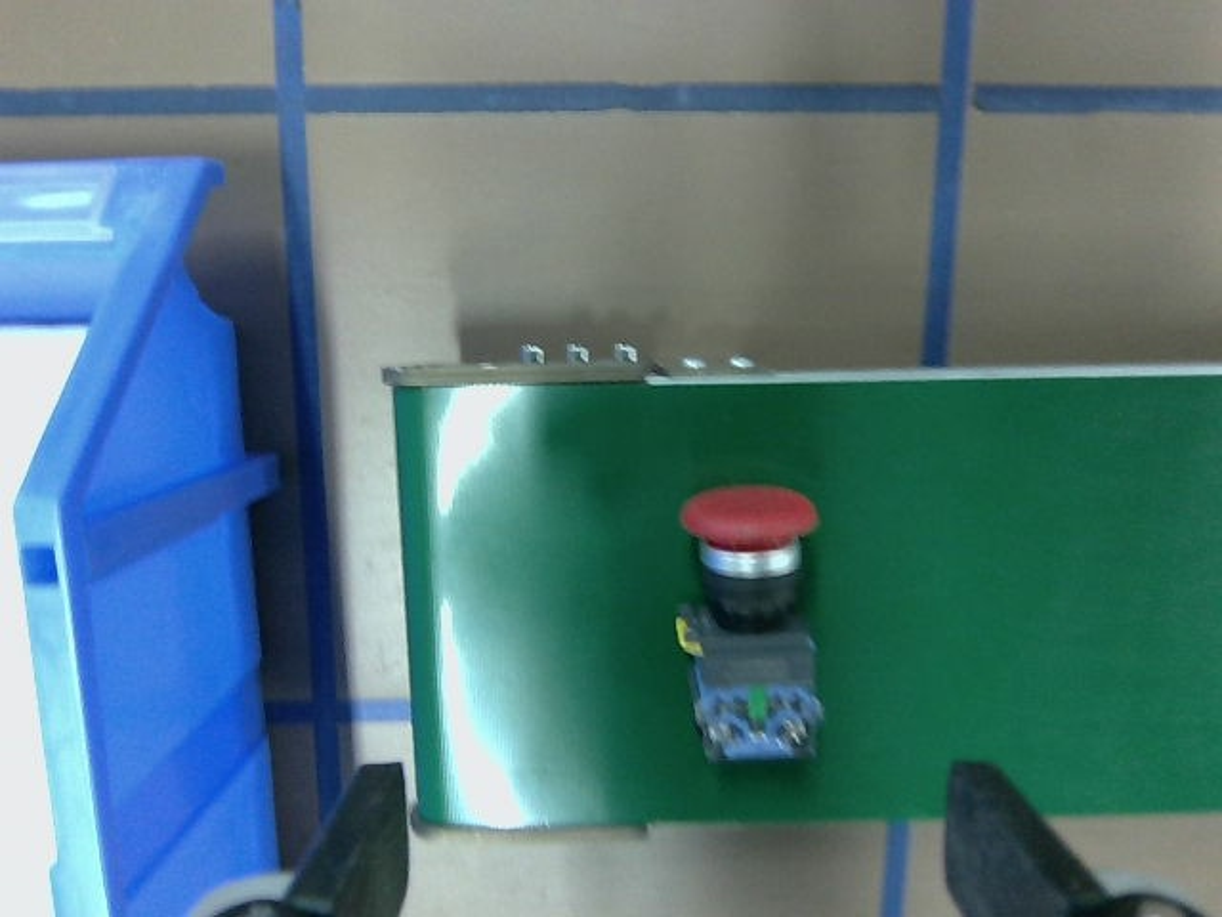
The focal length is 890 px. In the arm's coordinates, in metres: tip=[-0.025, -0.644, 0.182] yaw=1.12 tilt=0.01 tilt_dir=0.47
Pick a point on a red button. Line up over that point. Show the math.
Red button: pixel (749, 612)
Where the gripper would land: (655, 596)
Offset right in the image ≈ 0.029 m
Offset up in the image ≈ -0.004 m
Image right, in the arm's axes = (cos(yaw), sin(yaw)) = (cos(1.12), sin(1.12)) = (0.436, 0.900)
Image up, in the arm's axes = (-sin(yaw), cos(yaw)) = (-0.900, 0.436)
Move = offset right · image right + offset up · image up = 0.029 · (0.436, 0.900) + (-0.004) · (-0.900, 0.436) = (0.016, 0.024) m
Target = tip + move = (-0.025, -0.644) + (0.016, 0.024) = (-0.009, -0.620) m
Length of the move = √(0.016² + 0.024²) = 0.029 m
Lined up already (within 0.02 m)? 0.029 ≥ 0.02, so no
